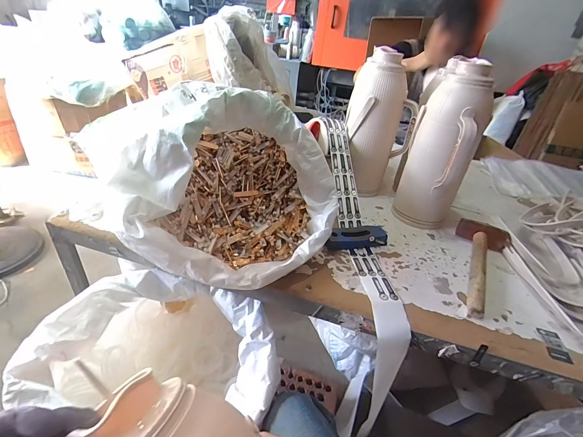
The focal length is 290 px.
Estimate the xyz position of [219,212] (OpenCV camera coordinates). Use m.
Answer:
(-0.138, -0.012, 0.554)

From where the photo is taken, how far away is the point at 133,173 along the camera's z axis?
1.447 ft

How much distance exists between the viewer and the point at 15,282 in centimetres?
133.5

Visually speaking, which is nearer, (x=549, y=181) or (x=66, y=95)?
(x=549, y=181)

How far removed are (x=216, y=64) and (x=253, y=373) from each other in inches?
55.30

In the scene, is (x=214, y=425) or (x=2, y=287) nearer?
(x=214, y=425)

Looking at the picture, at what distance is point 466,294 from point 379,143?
0.429 m

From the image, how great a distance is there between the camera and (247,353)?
0.531 meters

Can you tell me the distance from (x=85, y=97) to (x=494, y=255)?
2.356 m

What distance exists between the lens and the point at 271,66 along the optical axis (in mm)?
1956

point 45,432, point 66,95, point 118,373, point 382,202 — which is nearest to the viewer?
point 45,432

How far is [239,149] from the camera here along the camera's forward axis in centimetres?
65.7

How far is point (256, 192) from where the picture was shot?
24.47 inches

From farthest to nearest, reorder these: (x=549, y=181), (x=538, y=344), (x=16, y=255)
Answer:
(x=16, y=255), (x=549, y=181), (x=538, y=344)

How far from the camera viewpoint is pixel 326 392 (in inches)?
33.88

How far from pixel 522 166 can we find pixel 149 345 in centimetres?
145.1

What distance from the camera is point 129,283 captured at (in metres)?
0.542

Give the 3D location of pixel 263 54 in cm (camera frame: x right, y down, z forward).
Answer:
(-19.0, -111.2, 194.7)

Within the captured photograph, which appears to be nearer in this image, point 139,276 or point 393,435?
point 139,276

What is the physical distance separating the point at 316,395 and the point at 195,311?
476 mm

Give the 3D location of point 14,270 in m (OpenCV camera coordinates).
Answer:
(-1.342, 0.254, 1.392)

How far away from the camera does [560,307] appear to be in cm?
52.5

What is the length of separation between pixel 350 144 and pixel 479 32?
0.946 m
